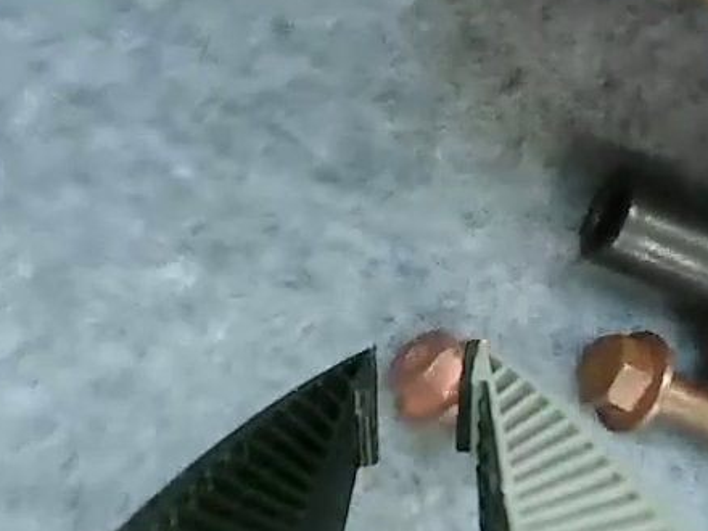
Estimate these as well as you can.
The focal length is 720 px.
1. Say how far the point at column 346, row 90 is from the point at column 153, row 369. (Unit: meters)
I'd say 0.063 meters.
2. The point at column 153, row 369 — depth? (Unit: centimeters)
About 13.9 centimeters.
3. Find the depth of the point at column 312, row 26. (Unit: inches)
The depth is 4.8 inches.
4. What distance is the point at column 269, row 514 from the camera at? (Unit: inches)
The point at column 269, row 514 sits about 3.6 inches away.
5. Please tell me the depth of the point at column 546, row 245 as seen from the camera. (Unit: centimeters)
About 13.1 centimeters from the camera.
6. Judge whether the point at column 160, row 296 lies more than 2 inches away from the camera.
yes
